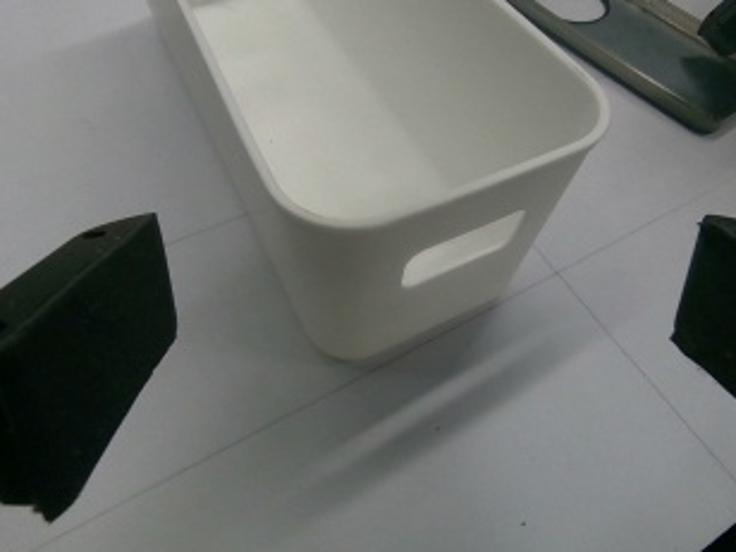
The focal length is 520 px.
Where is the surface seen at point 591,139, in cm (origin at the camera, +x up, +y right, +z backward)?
(3.5, 5.8, -13.1)

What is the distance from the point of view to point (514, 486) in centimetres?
17.5

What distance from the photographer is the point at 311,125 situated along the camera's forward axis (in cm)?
26.6

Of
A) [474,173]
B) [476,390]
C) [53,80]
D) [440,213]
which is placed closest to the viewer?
[440,213]

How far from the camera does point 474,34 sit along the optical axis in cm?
18.2

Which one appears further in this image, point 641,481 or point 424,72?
point 424,72

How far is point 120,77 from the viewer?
0.286 m

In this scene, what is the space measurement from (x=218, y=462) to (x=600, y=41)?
1.027 feet

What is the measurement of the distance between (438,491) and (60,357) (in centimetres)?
14.1

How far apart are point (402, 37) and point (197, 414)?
17.8 centimetres

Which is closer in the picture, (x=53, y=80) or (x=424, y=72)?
(x=424, y=72)

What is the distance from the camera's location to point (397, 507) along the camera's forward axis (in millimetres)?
172

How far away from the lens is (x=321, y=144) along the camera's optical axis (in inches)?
10.23

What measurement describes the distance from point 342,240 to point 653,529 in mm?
147

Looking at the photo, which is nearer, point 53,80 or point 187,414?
point 187,414

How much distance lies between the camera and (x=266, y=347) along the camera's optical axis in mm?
203

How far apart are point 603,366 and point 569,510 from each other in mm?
57

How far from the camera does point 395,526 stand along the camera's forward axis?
169mm

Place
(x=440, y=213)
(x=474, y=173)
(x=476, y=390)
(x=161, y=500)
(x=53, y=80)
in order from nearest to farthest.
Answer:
(x=440, y=213)
(x=161, y=500)
(x=476, y=390)
(x=474, y=173)
(x=53, y=80)

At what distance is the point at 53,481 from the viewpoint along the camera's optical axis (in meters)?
0.065

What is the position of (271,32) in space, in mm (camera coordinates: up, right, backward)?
(143, -56, -307)

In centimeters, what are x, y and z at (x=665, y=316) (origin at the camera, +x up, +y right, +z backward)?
(-1.7, 12.5, -21.1)

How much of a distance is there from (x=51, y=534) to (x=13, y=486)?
0.134m
